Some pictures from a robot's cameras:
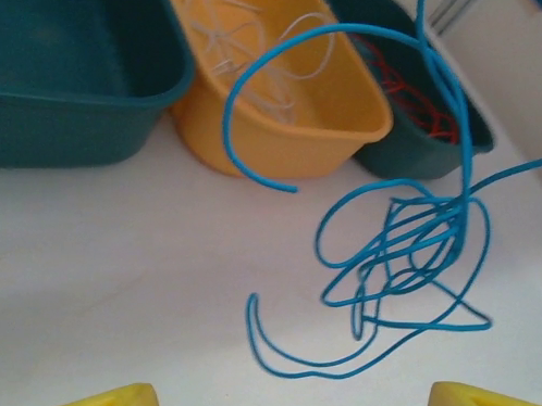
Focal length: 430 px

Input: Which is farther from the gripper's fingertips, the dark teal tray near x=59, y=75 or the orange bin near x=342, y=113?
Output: the orange bin
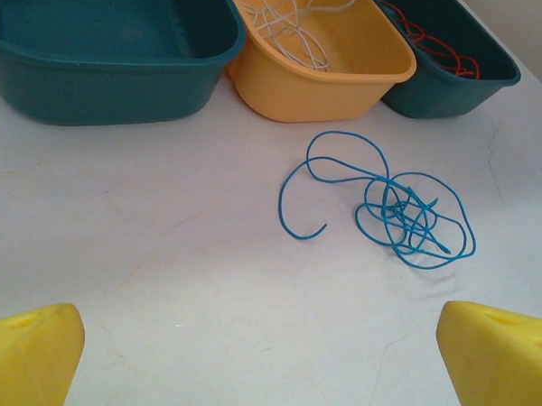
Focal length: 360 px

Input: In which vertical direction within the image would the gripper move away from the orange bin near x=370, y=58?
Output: down
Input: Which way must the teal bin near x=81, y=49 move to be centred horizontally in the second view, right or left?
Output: right
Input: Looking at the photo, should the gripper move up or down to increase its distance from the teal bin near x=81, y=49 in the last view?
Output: down
